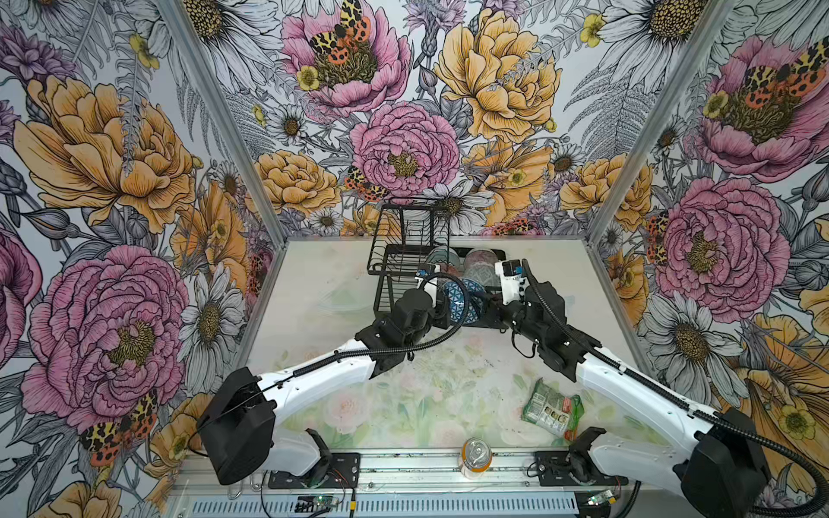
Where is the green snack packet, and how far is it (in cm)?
(558, 414), 80.5 cm
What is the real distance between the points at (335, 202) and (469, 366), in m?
0.716
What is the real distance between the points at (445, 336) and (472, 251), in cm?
56.5
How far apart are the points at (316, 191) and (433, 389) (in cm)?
74.5
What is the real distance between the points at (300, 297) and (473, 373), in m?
0.600
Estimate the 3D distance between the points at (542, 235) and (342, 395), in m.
0.925
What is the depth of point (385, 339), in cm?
60.3
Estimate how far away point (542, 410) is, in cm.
81.4
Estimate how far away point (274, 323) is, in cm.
100.8
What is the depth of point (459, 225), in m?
1.245
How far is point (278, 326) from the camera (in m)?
0.999
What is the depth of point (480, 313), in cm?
72.5
